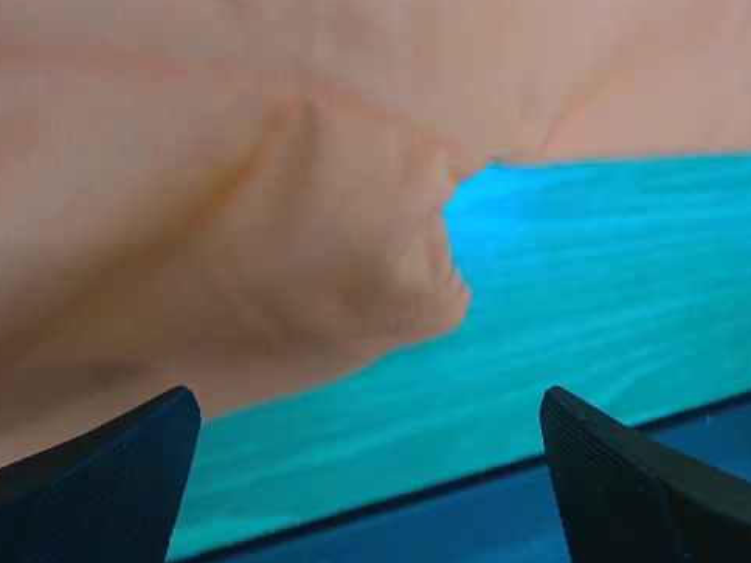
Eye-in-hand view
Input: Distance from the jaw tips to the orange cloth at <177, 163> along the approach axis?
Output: 4.1 cm
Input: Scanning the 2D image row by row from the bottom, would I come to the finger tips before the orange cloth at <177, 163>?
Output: Yes
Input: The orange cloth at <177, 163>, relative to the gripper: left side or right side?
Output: Left
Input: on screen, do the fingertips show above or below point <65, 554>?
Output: Above
